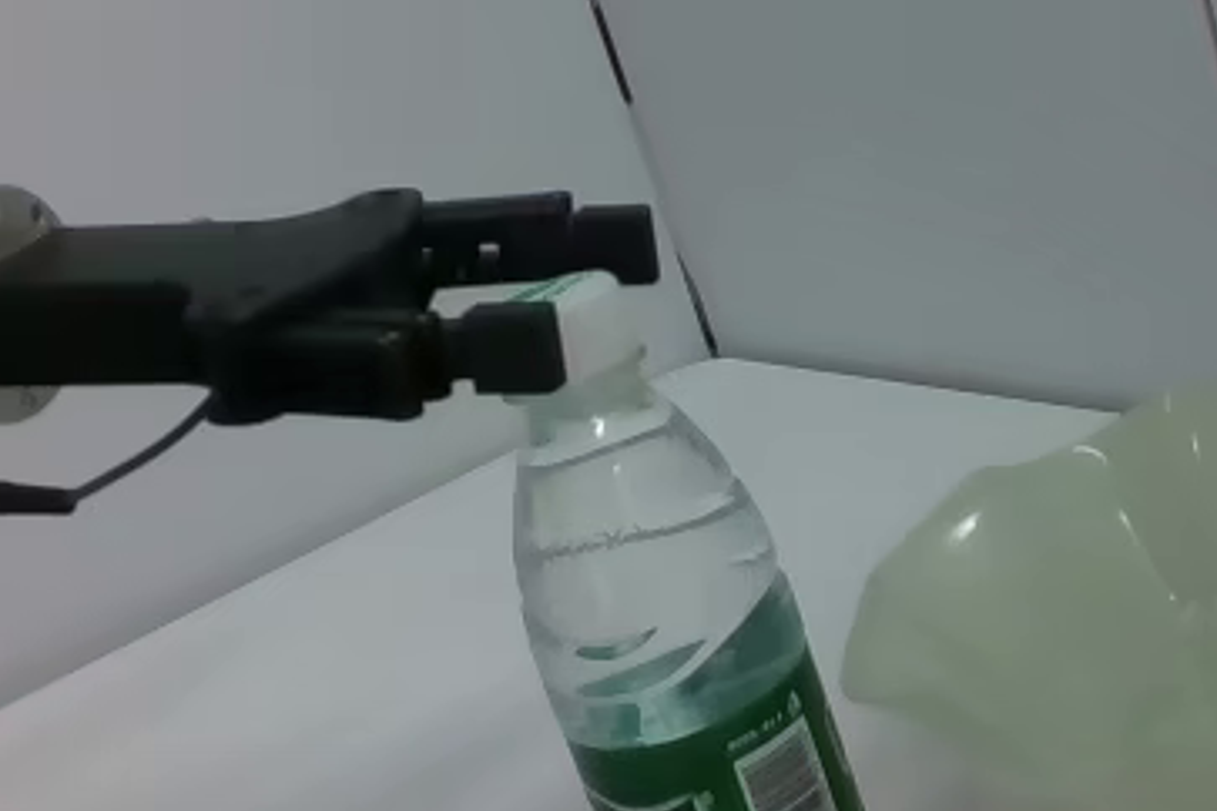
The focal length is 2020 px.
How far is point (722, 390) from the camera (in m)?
0.98
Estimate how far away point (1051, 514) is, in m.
0.60
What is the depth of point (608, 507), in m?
0.45
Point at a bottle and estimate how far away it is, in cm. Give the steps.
Pixel: (702, 735)
Edges: (568, 744), (810, 653)
Size in pixels = √((810 - 568)² + (744 - 653)²) = 259 px
Real size ≈ 5.8 cm
Distance from the camera = focal length × real size / size in pixels = 2020 × 5.8 / 259 = 45.2 cm
